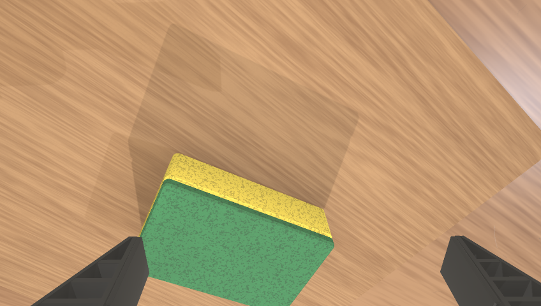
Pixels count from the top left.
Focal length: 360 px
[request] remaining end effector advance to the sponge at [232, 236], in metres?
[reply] 0.057 m
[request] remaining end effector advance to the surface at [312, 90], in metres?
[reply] 0.092 m
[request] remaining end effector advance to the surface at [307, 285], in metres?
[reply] 0.095 m
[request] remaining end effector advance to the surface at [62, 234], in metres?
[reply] 0.086 m
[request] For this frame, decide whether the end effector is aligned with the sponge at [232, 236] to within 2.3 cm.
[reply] no
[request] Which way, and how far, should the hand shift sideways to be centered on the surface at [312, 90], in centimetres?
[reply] right: 1.5 cm
